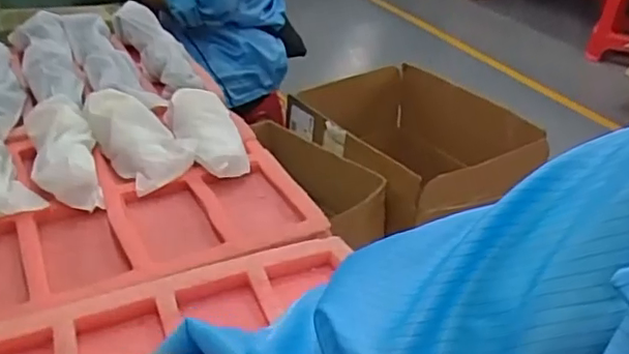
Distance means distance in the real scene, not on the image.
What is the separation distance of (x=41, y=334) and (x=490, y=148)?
1536 millimetres

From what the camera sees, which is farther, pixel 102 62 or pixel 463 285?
pixel 102 62

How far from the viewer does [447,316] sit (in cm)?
28.6

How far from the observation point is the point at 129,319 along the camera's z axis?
1.667ft

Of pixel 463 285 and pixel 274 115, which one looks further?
pixel 274 115

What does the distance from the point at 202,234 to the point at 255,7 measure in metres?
0.925

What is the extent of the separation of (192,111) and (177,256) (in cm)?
23.3

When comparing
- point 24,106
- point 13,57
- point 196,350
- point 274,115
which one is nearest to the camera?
point 196,350

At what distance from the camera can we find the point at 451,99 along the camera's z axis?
5.691 feet

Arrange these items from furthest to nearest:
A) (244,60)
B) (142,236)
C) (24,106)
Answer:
(244,60) → (24,106) → (142,236)

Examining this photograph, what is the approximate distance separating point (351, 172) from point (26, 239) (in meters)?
0.759

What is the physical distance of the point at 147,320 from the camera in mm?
512

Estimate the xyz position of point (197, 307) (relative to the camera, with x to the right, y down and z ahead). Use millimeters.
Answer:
(-101, 112, 527)

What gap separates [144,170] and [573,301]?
542 mm

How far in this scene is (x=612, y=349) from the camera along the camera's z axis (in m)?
0.205

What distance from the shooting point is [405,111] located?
1714mm

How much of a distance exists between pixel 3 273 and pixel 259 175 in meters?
0.284

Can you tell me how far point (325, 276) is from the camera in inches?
22.47

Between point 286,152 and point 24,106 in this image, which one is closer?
point 24,106

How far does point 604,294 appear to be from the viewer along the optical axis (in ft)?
0.725

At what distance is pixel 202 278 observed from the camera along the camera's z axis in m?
0.537

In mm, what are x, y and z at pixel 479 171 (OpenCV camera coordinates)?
(317, -11, 1179)

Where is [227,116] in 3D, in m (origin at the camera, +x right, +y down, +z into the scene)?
(-0.108, -0.075, 0.759)
